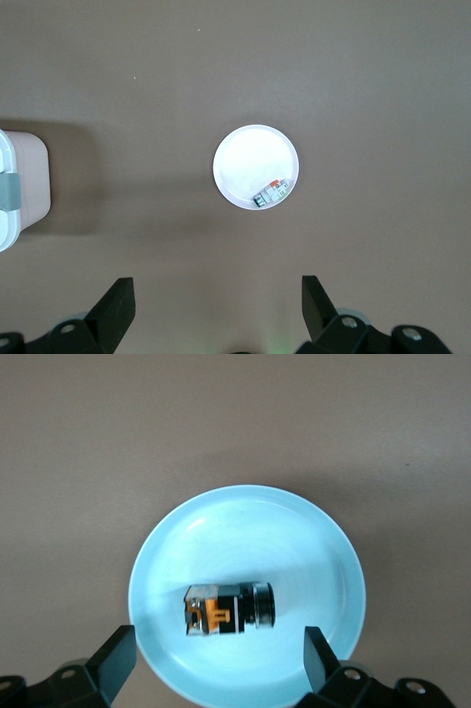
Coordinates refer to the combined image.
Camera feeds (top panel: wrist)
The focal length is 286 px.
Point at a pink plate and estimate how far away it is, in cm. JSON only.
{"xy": [246, 159], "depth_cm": 62.7}
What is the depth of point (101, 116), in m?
0.617
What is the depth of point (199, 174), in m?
0.635
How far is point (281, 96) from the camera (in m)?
0.609
